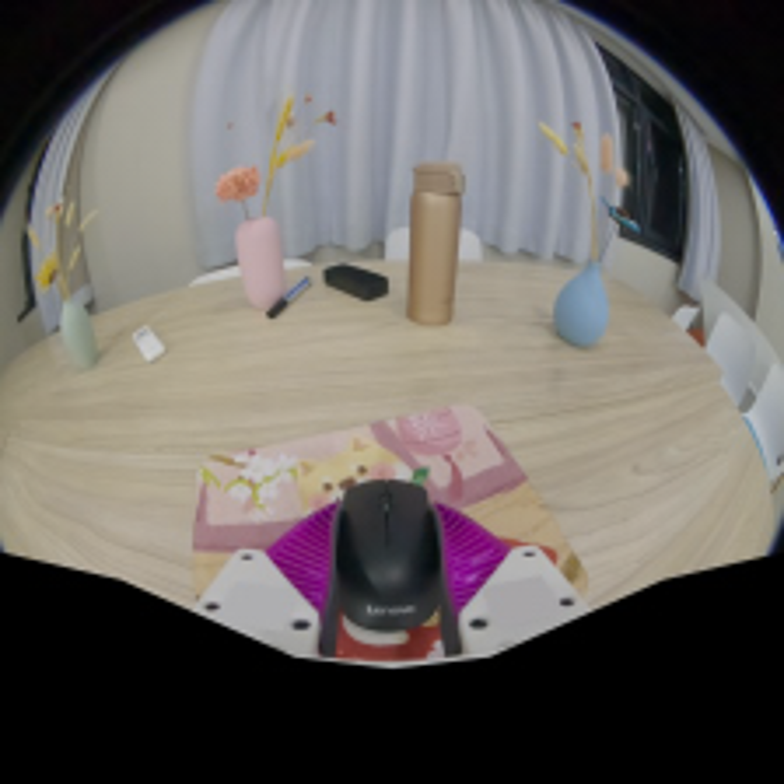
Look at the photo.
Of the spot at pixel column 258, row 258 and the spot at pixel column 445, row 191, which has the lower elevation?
the spot at pixel column 258, row 258
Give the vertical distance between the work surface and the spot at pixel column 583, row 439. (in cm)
around 0.0cm
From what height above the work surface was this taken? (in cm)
around 19.8cm
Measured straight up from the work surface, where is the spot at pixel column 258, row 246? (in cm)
around 10.6cm
